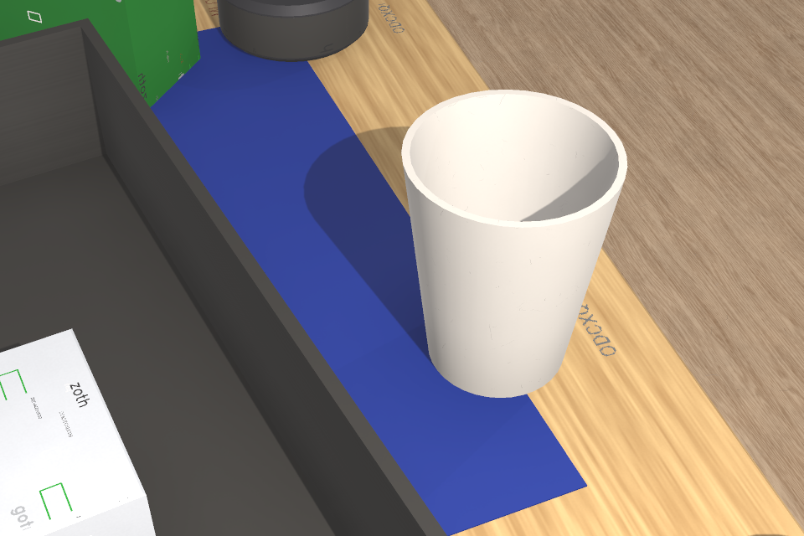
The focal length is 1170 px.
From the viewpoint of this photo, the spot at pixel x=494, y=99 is 44.8 cm away.
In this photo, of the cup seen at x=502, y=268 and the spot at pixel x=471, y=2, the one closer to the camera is the cup seen at x=502, y=268.
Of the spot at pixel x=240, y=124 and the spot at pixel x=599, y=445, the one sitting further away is the spot at pixel x=240, y=124.
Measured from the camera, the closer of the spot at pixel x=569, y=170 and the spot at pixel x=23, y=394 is the spot at pixel x=23, y=394.
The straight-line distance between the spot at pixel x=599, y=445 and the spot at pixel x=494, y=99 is 13.9 cm.
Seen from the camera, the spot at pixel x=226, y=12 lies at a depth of 63.8 cm.
